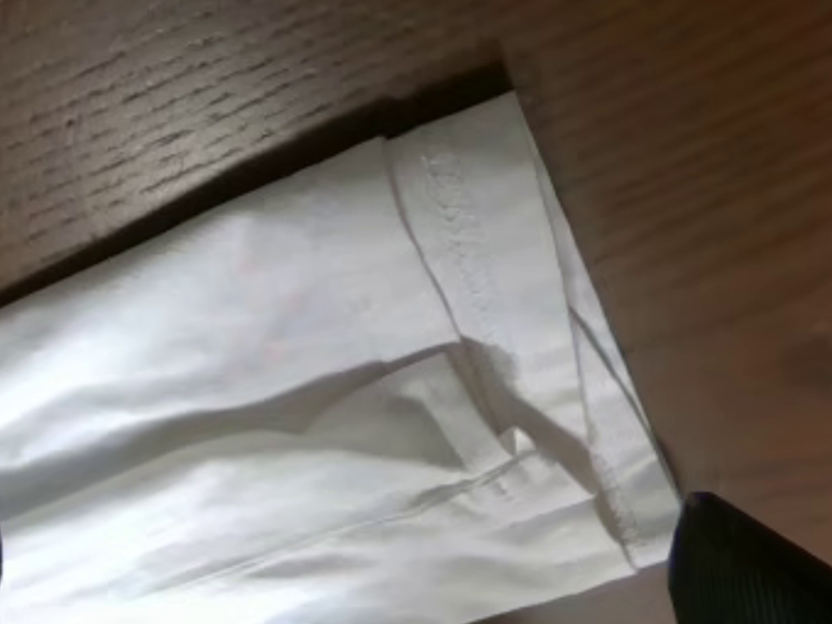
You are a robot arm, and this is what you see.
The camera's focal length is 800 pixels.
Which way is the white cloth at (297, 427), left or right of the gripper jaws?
It's left for the white cloth at (297, 427).
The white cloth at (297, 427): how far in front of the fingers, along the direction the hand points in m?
Roughly 0.095 m ahead of the tips.
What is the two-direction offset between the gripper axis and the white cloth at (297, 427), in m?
It's 0.010 m left and 0.051 m down.
